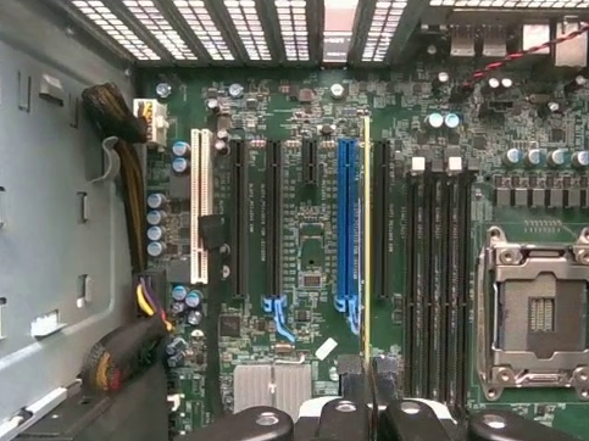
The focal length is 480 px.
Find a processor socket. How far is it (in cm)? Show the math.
Pixel: (542, 291)
Edge pixels: (542, 244), (542, 386)
Size in pixels = 386 − 244 = 142 px
Real size ≈ 8.4 cm
Distance = focal length × real size / size in pixels = 480 × 8.4 / 142 = 28.4 cm
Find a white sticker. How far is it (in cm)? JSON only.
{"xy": [331, 344], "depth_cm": 28.3}
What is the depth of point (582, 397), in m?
0.28
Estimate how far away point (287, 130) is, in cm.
28.0
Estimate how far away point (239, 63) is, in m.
0.27
